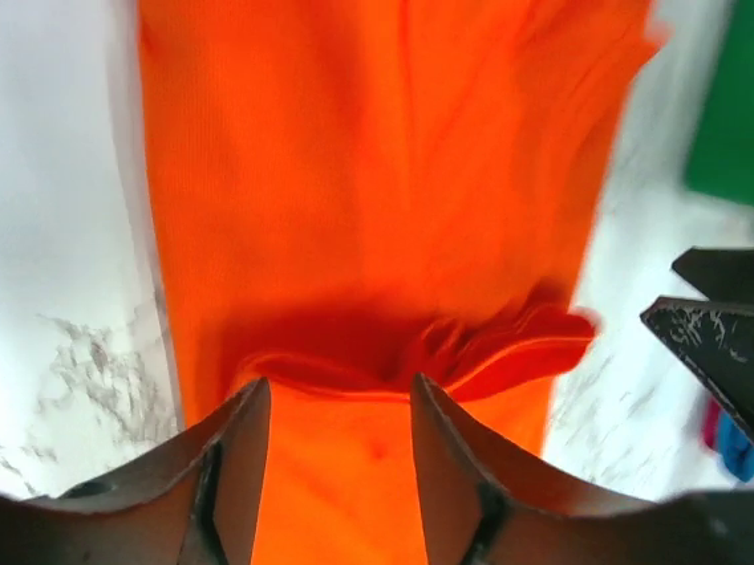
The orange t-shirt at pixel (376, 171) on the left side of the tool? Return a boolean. false
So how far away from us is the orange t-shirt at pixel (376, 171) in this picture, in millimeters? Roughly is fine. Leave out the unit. 204
